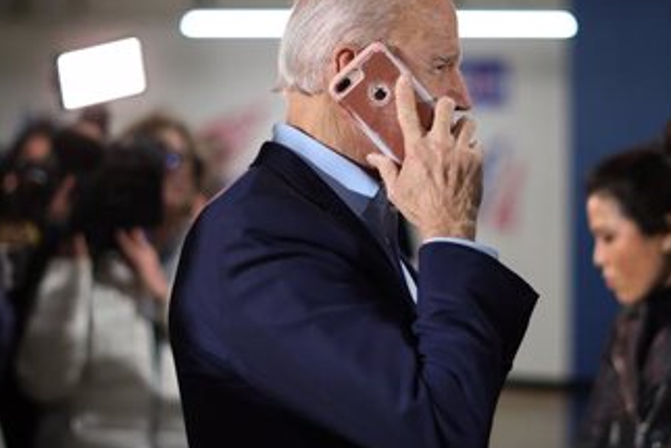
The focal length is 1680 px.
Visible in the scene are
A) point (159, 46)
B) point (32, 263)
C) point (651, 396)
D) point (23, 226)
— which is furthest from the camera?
point (159, 46)

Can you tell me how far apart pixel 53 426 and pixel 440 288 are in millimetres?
2266

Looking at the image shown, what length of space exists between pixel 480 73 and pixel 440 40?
10.5 meters

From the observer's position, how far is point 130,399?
3.78 m

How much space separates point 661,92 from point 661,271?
4.17 metres

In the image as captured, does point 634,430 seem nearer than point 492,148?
Yes

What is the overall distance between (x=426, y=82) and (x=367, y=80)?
67 millimetres

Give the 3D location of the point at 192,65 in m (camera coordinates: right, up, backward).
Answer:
(-1.04, 1.15, -12.26)

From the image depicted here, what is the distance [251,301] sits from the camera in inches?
66.3

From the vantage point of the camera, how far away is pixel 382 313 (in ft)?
5.58

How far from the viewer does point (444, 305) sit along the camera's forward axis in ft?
5.41

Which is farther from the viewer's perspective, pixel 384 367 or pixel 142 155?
pixel 142 155

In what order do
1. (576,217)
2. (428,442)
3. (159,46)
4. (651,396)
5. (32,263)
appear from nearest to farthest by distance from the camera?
(428,442), (651,396), (32,263), (576,217), (159,46)

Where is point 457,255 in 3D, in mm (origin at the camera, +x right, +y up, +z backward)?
(121, -31, -1669)

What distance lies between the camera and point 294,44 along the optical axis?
184cm

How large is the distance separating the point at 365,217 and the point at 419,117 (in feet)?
0.40

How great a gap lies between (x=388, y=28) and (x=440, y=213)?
223 mm

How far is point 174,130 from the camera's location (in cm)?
461

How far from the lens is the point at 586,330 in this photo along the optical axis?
709 centimetres

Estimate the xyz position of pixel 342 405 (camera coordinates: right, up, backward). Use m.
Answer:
(0.01, -0.18, -1.63)

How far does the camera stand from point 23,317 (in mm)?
3800

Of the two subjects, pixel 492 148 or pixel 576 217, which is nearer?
pixel 576 217

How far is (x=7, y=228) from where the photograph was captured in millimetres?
4667
